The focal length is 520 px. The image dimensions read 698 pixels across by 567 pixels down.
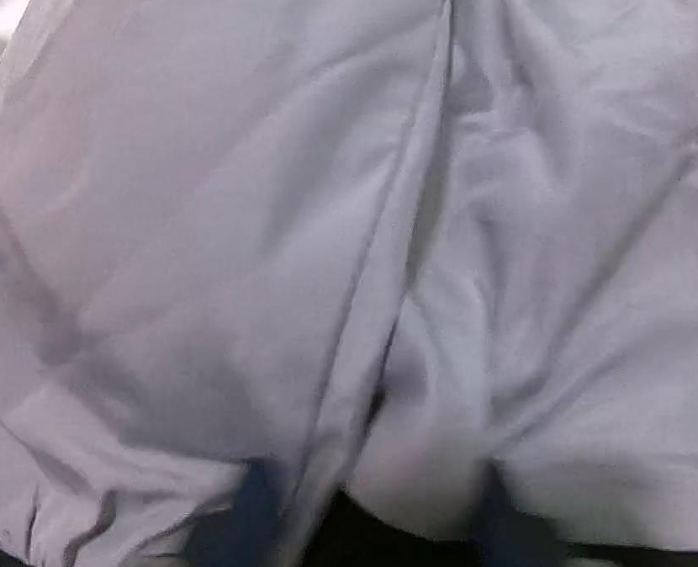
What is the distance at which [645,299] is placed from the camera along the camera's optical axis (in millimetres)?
107

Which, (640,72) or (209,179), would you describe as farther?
(640,72)

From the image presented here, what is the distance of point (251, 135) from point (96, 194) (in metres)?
0.038

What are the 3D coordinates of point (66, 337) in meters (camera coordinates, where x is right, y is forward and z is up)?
(-0.065, 0.105, -0.011)

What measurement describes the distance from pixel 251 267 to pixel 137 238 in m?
0.027

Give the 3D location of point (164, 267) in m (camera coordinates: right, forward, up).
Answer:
(-0.037, 0.101, 0.004)

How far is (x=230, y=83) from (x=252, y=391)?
0.066m

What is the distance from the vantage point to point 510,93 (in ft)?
0.389

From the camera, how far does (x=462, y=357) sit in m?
0.100

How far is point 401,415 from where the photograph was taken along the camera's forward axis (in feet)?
0.324

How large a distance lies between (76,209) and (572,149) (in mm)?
117

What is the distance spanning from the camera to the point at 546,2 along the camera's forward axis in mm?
128

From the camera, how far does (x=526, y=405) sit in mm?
100

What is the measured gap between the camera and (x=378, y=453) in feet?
0.325

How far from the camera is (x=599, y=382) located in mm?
101

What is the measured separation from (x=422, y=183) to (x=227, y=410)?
0.061 metres

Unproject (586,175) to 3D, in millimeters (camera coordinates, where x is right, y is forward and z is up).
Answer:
(56, 114, 27)

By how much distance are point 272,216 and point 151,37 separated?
0.204 ft

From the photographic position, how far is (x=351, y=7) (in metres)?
0.114

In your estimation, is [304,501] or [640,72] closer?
[304,501]
